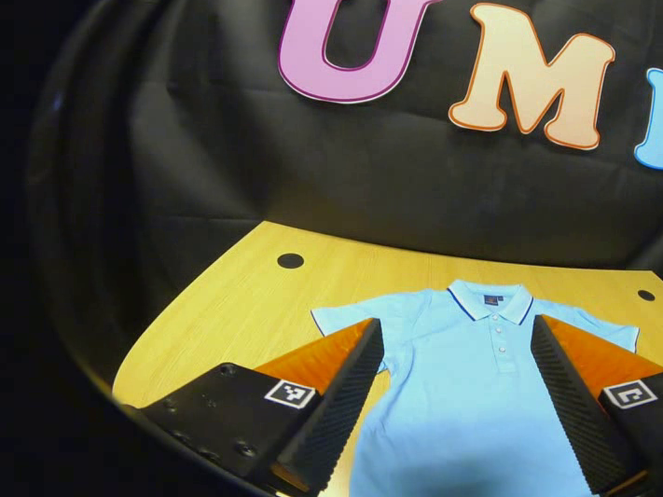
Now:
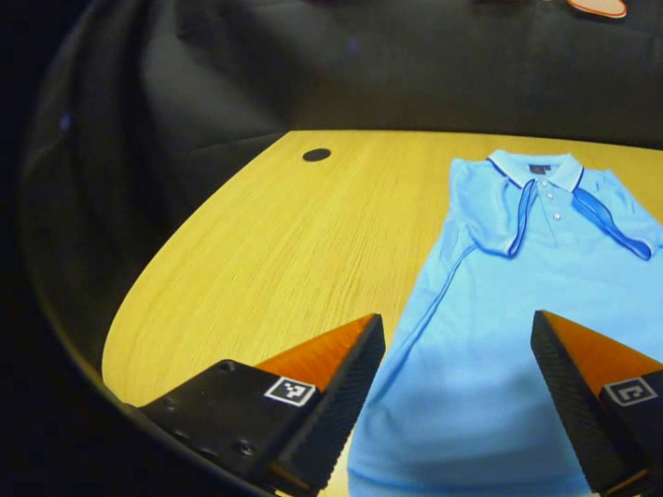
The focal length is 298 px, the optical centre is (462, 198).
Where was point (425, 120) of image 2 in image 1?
[393, 237]
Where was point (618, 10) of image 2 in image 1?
[591, 141]
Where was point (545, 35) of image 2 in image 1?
[516, 169]
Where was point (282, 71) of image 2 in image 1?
[263, 163]
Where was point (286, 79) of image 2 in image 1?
[267, 173]
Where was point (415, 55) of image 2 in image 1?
[392, 177]
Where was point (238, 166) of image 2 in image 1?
[210, 242]
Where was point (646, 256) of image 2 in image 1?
hidden
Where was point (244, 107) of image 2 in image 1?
[223, 187]
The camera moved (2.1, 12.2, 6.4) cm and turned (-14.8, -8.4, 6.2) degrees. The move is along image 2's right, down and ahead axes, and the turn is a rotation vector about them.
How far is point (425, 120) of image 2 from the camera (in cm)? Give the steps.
Match in image 1: (393, 237)
Lens distortion: too large to triangulate
Estimated depth ≈ 59.4 cm
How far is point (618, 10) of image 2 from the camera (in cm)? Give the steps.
Match in image 1: (591, 141)
Lens distortion: too large to triangulate
Estimated depth ≈ 43.1 cm
